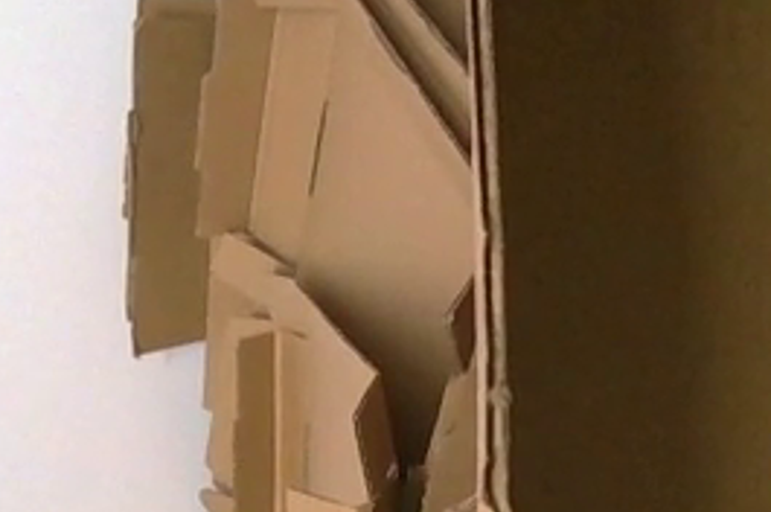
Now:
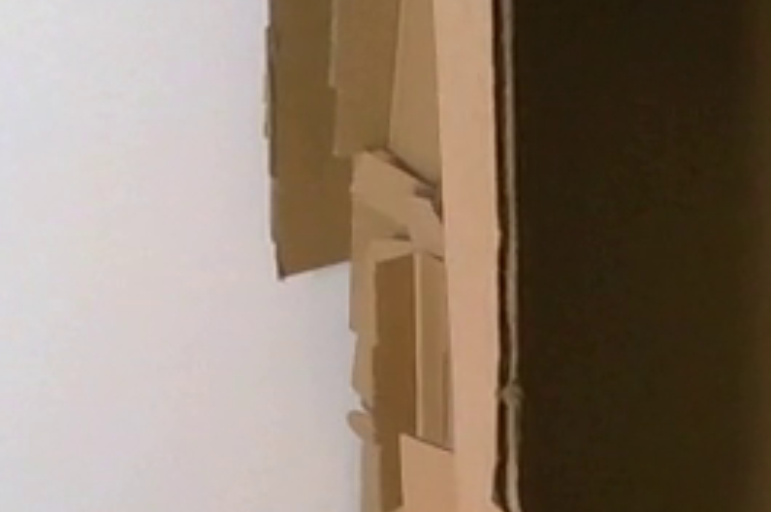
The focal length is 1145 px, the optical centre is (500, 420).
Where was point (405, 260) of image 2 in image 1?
[266, 337]
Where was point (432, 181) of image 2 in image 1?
[291, 262]
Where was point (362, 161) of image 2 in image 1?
[221, 242]
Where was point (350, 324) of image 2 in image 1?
[204, 403]
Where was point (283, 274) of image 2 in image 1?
[139, 352]
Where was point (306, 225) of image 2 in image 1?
[165, 303]
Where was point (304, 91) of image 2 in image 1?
[164, 174]
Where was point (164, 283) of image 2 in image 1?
[15, 360]
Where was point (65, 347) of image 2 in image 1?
out of view
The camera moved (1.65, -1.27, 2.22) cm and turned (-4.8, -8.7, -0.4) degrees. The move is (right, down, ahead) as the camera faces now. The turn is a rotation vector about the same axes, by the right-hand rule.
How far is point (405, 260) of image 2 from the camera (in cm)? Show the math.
In image 1: (266, 337)
Lens distortion: small
Corrected for the turn = (266, 337) rotated by (4.8, 8.7, 0.4) degrees = (443, 241)
Shift in x = 443 − 405 = 38 px
Pixels from centre = 443 − 500 = -57 px
Depth = (focal length × move right − pixels from centre × move ahead) ÷ shift = (1145 × 1.65 − (-57) × 2.22) ÷ 38 = (1889.25 − (-126.54)) ÷ 38 = 2015.79 ÷ 38 = 53.0 cm
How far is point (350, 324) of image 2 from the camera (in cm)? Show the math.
In image 1: (204, 403)
Lens distortion: small
Corrected for the turn = (204, 403) rotated by (4.8, 8.7, 0.4) degrees = (383, 307)
Shift in x = 383 − 350 = 33 px
Pixels from centre = 383 − 500 = -117 px
Depth = (focal length × move right − pixels from centre × move ahead) ÷ shift = (1145 × 1.65 − (-117) × 2.22) ÷ 33 = (1889.25 − (-259.74)) ÷ 33 = 2148.99 ÷ 33 = 65.1 cm
